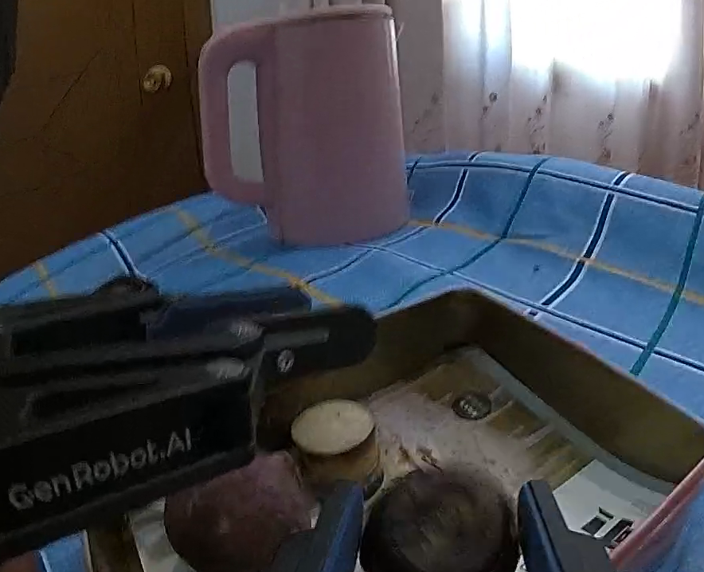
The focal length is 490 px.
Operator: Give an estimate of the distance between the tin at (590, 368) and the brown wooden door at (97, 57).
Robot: 112.0 cm
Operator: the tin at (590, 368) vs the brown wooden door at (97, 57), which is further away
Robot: The brown wooden door
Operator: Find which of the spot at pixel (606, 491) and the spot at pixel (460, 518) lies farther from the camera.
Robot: The spot at pixel (606, 491)
